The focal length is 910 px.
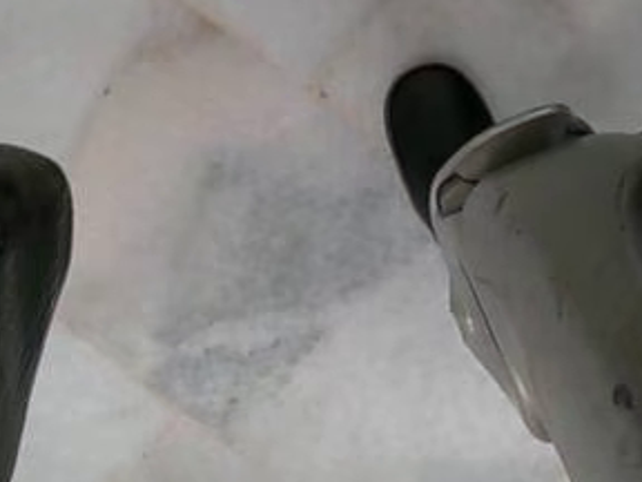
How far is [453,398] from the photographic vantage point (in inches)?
26.05

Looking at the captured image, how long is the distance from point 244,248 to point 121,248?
8.9 centimetres

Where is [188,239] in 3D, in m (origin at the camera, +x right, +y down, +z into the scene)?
(-0.094, -0.001, 0.644)

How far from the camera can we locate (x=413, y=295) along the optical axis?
0.644 metres

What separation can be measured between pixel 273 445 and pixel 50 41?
0.331 m

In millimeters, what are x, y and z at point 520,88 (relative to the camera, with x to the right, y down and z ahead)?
(134, -103, 603)

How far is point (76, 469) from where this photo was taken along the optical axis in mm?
698

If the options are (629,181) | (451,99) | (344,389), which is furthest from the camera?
(344,389)

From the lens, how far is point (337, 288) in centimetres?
64.6

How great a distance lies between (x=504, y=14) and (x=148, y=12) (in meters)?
0.241

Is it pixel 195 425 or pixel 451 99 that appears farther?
pixel 195 425

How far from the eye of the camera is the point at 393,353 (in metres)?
0.656

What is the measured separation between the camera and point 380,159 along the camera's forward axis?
620 millimetres

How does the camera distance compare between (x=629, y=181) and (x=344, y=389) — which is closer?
(x=629, y=181)

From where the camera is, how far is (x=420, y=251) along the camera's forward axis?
635 millimetres

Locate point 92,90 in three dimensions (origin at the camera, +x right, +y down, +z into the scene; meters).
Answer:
(-0.160, -0.105, 0.620)

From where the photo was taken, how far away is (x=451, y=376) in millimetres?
657

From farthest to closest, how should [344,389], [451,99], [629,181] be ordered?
[344,389], [451,99], [629,181]

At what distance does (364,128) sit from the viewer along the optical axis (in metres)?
0.616

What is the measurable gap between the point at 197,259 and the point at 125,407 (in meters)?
0.127

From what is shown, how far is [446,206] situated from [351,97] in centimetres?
22.2

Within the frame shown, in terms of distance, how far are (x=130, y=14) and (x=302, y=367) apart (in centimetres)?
27.7
